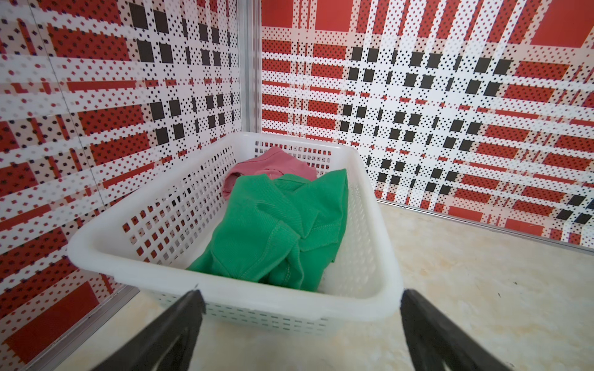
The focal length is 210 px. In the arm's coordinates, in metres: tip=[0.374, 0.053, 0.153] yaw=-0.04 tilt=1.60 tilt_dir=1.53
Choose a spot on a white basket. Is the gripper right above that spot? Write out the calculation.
White basket: pixel (376, 206)
Going straight down, the gripper lands: below the image
Offset right in the image ≈ 0.098 m
Offset up in the image ≈ 0.151 m
Image right, in the arm's axes = (cos(yaw), sin(yaw)) = (cos(-0.04), sin(-0.04)) = (0.999, -0.040)
Image up, in the arm's axes = (-sin(yaw), cos(yaw)) = (0.040, 0.999)
Move = offset right × image right + offset up × image up = 0.098 × (0.999, -0.040) + 0.151 × (0.040, 0.999) = (0.104, 0.147) m
Goal = tip + move = (0.374, 0.053) + (0.104, 0.147) = (0.478, 0.200) m
Distance to move = √(0.104² + 0.147²) = 0.180 m
Lined up (within 0.02 m)? 0.180 ≥ 0.02, so no
